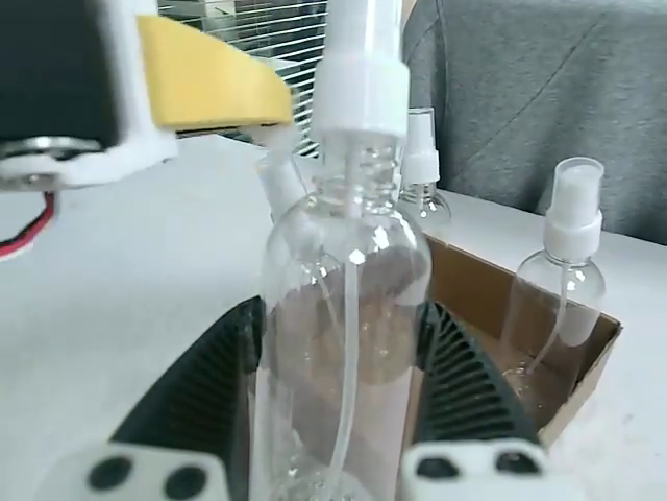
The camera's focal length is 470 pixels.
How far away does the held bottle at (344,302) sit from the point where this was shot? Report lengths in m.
0.115
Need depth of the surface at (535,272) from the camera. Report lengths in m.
0.229
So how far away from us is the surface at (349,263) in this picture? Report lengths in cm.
11.4
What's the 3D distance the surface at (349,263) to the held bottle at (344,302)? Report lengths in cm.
1.0
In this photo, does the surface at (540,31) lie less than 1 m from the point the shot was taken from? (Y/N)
Y
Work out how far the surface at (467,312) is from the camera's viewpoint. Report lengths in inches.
13.3
